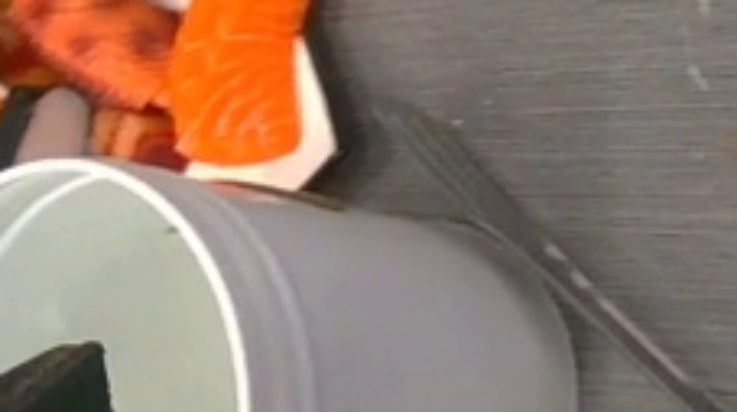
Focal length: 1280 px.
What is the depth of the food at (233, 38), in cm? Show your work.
Real size ≈ 3.6 cm
Endpoints: (180, 31), (292, 47)
Size in pixels = √((292 − 180)² + (47 − 31)²) = 113 px
Distance from the camera = focal length × real size ÷ size in pixels = 1280 × 3.6 ÷ 113 = 40.8 cm
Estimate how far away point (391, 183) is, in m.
0.403
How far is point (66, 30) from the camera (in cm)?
41.6
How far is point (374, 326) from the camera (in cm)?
27.7
